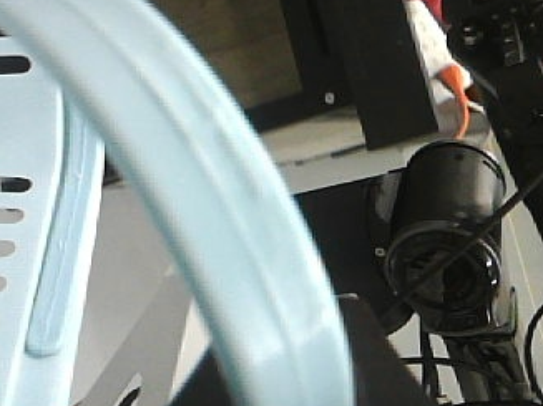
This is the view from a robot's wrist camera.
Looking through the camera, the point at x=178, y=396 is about 9 cm away.
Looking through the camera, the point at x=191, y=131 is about 8 cm away.
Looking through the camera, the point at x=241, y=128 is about 8 cm away.
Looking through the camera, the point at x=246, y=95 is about 116 cm away.
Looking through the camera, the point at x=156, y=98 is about 8 cm away.
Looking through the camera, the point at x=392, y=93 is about 101 cm away.
